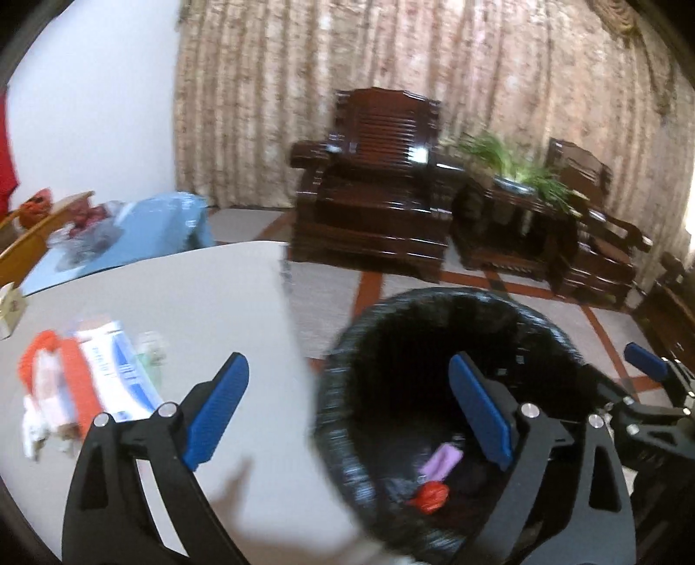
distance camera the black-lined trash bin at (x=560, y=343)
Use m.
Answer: 0.264 meters
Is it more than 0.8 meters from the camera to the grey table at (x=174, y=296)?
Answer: no
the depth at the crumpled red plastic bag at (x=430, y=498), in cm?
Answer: 28.8 centimeters
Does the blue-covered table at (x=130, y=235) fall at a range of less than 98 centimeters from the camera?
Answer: yes
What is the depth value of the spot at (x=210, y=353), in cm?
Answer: 26.7 centimeters
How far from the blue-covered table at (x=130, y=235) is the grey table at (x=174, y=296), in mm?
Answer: 390 millimeters
